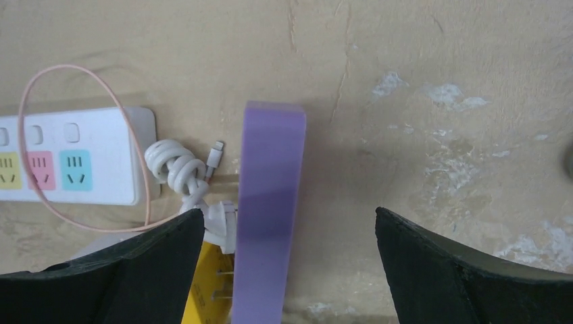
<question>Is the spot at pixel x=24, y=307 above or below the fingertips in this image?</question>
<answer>Below</answer>
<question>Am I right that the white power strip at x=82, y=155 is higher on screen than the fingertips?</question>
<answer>Yes</answer>
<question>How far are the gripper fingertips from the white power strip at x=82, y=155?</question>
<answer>Approximately 7.6 in</answer>
